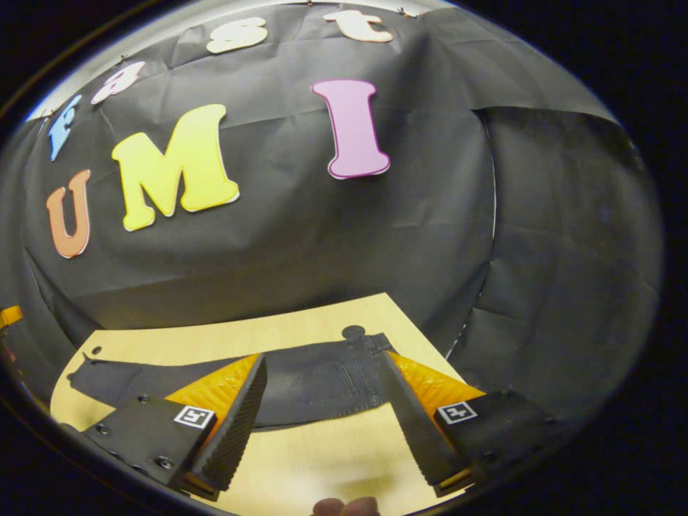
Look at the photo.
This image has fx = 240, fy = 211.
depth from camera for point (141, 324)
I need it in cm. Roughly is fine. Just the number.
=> 49
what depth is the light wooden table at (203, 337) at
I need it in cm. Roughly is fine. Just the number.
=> 50
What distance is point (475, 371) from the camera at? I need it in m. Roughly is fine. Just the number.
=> 0.77
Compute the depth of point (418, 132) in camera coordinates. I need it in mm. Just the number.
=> 508
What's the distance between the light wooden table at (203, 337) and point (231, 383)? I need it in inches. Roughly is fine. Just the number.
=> 22
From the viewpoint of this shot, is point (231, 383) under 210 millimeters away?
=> yes
